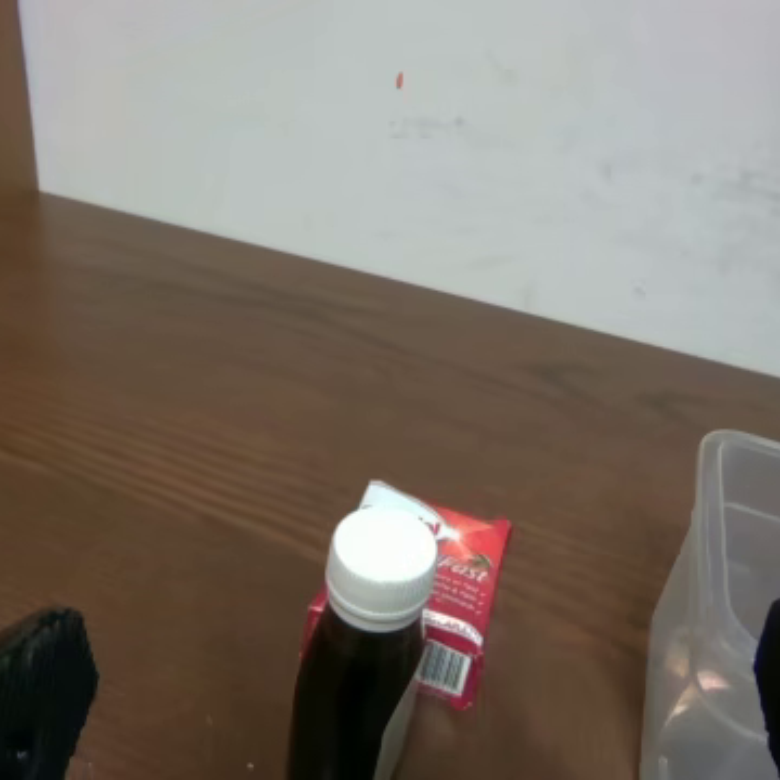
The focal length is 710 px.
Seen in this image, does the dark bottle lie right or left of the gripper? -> Left
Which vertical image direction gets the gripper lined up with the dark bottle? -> Down
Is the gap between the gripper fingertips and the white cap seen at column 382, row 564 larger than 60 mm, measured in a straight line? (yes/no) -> Yes
